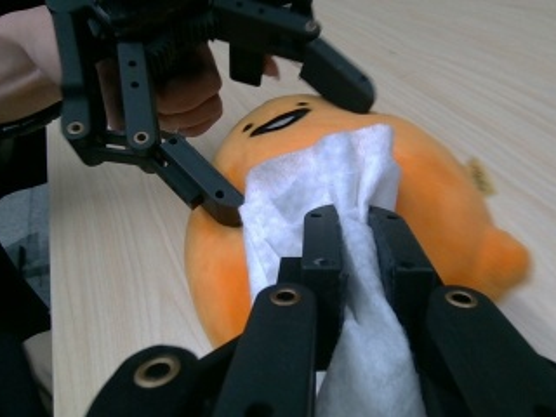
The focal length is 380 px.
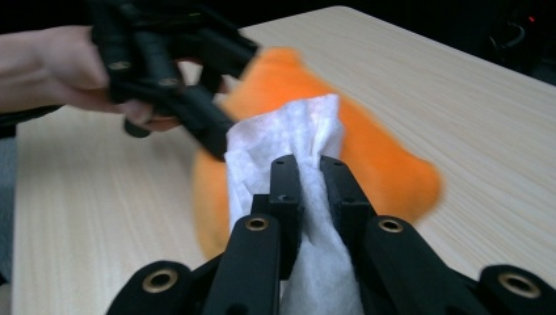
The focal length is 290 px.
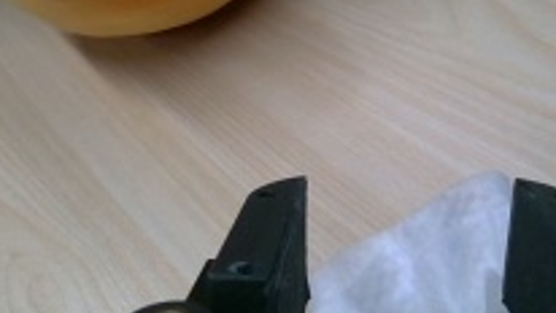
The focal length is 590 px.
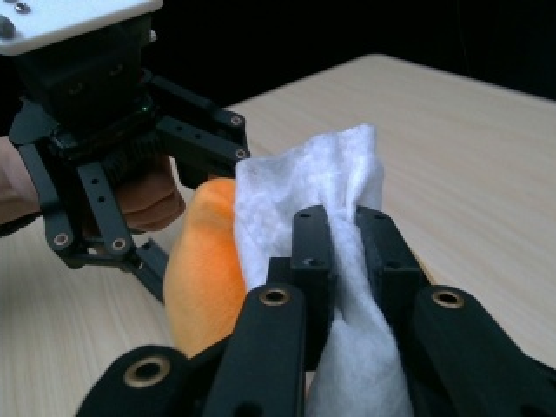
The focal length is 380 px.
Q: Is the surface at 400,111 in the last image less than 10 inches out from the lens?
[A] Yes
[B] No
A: B
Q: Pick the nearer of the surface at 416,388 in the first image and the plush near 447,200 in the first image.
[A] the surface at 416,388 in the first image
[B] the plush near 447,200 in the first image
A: A
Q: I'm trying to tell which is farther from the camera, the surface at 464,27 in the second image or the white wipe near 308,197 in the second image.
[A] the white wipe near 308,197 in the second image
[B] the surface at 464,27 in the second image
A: B
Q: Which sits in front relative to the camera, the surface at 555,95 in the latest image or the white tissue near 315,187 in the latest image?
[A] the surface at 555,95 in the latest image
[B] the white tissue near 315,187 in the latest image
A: B
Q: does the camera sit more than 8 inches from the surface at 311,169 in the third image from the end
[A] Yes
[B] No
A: B
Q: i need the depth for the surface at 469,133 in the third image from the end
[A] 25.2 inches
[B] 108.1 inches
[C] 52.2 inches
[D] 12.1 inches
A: D
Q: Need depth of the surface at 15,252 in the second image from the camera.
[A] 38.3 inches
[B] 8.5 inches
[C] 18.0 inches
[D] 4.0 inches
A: B
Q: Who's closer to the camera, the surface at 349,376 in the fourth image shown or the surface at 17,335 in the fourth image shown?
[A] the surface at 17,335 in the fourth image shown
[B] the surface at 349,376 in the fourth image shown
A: B
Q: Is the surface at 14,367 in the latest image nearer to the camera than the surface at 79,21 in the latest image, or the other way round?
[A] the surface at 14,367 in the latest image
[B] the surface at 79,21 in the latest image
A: B
